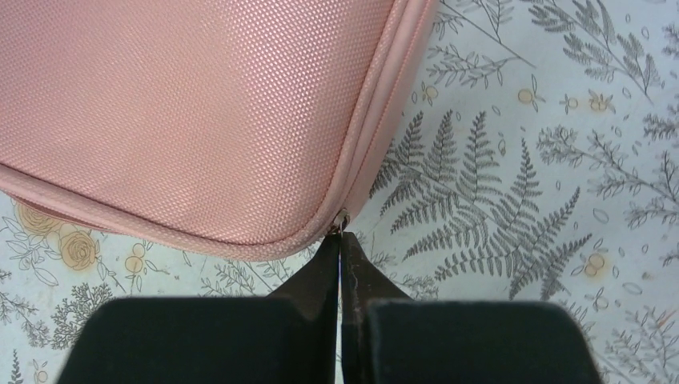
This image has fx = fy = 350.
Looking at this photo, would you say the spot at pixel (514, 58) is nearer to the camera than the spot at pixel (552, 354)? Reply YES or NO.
NO.

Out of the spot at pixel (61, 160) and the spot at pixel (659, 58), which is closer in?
spot at pixel (61, 160)

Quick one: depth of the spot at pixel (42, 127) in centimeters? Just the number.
12.3

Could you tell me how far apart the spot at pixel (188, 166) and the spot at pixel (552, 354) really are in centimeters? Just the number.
11.5

